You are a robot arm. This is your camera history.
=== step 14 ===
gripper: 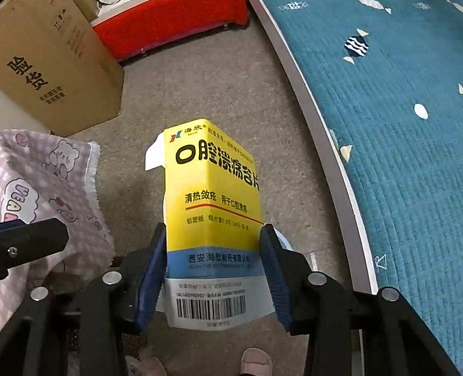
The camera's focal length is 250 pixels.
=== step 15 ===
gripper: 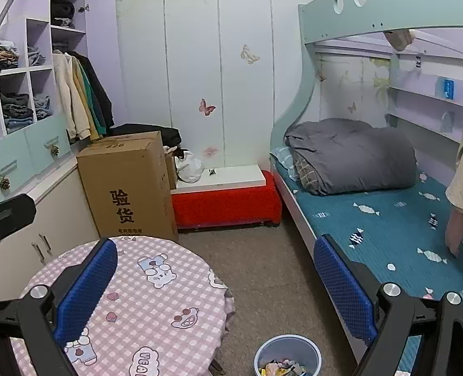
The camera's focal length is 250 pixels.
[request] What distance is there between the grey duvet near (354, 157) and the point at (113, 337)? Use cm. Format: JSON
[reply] {"result_cm": 146.6}
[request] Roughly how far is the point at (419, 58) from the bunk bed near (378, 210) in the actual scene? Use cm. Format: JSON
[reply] {"result_cm": 126.0}
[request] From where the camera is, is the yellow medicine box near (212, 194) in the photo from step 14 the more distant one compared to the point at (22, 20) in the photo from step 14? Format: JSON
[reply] {"result": false}
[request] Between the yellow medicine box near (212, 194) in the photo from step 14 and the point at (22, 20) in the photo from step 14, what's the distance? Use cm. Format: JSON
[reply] {"result_cm": 103.7}
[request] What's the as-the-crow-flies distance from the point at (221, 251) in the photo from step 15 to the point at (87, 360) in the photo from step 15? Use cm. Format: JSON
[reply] {"result_cm": 137.6}
